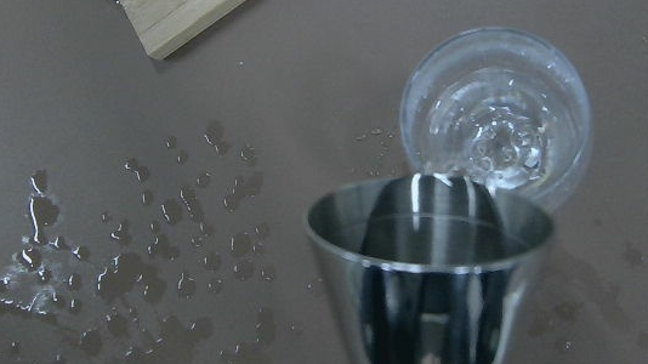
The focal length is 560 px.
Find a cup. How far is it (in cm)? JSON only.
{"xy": [421, 325], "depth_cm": 22.2}
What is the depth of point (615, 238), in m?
0.35
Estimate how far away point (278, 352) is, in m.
0.39
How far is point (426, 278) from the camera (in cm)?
21.6
